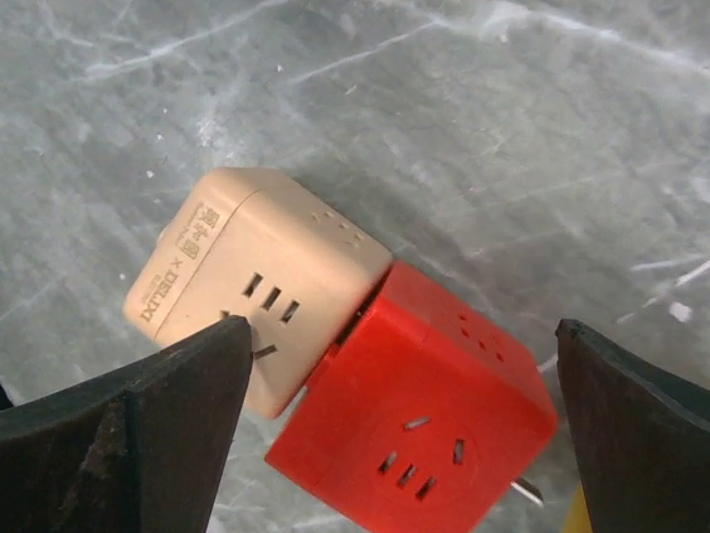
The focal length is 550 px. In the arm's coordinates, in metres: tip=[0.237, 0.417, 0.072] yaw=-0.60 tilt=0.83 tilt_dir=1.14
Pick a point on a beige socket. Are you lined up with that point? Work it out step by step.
Beige socket: pixel (262, 258)
Spot straight below the gripper: (401, 330)
Gap right in the picture ≈ -0.039 m
Gap up in the picture ≈ 0.020 m
Picture right, in the arm's axes = (cos(yaw), sin(yaw)) = (cos(-0.60), sin(-0.60)) = (0.825, -0.565)
Picture up, in the arm's axes = (-sin(yaw), cos(yaw)) = (0.565, 0.825)
Move = gap right * picture right + gap up * picture up = -0.039 * (0.825, -0.565) + 0.020 * (0.565, 0.825) = (-0.021, 0.039) m
Target = tip + move = (0.237, 0.417) + (-0.021, 0.039) = (0.216, 0.456) m
Distance to move = sqrt((-0.021)^2 + 0.039^2) = 0.044 m
Lined up (within 0.02 m)? 0.044 >= 0.02, so no
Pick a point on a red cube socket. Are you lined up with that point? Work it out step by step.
Red cube socket: pixel (422, 422)
Spot straight below the gripper: (401, 330)
Gap right in the picture ≈ 0.006 m
Gap up in the picture ≈ -0.023 m
Picture right, in the arm's axes = (cos(yaw), sin(yaw)) = (cos(-0.60), sin(-0.60)) = (0.825, -0.565)
Picture up, in the arm's axes = (-sin(yaw), cos(yaw)) = (0.565, 0.825)
Move = gap right * picture right + gap up * picture up = 0.006 * (0.825, -0.565) + (-0.023) * (0.565, 0.825) = (-0.008, -0.022) m
Target = tip + move = (0.237, 0.417) + (-0.008, -0.022) = (0.229, 0.395) m
Distance to move = sqrt((-0.008)^2 + (-0.022)^2) = 0.023 m
Lined up (within 0.02 m)? 0.023 >= 0.02, so no
